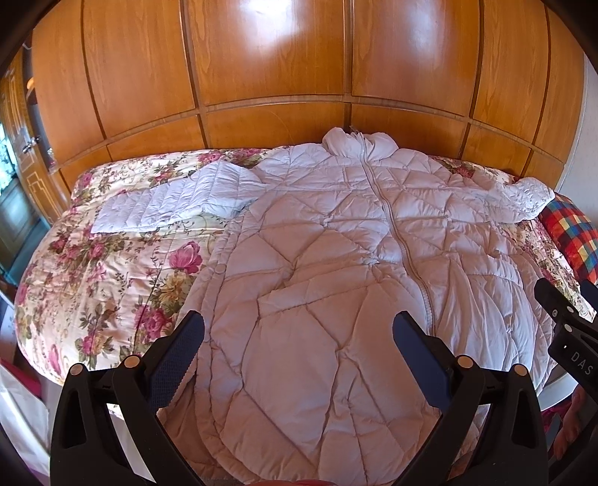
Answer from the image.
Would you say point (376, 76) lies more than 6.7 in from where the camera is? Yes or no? Yes
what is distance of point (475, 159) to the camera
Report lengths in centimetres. 54.8 cm
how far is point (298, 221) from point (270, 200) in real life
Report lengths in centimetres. 6.5 cm
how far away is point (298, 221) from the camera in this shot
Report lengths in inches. 12.8 in
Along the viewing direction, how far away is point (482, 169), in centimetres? 48.2 cm
